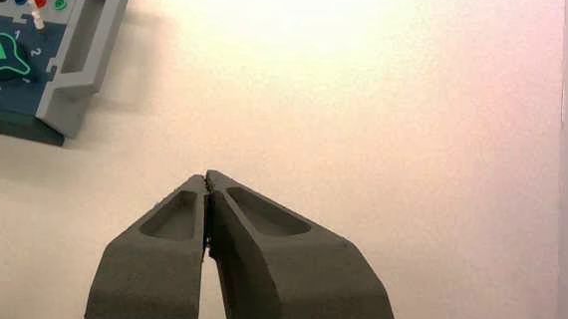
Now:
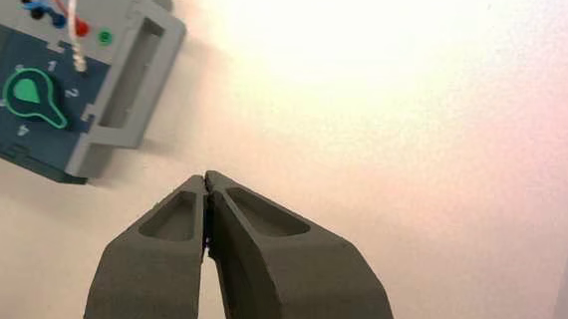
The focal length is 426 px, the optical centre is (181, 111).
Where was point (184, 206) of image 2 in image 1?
on the gripper
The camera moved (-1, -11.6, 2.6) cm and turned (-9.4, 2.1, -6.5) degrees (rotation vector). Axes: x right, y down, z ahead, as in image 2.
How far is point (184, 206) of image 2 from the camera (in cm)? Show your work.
Same point in image 1: it moves with the camera, so can't triangulate
Estimated depth ~ 10.6 cm
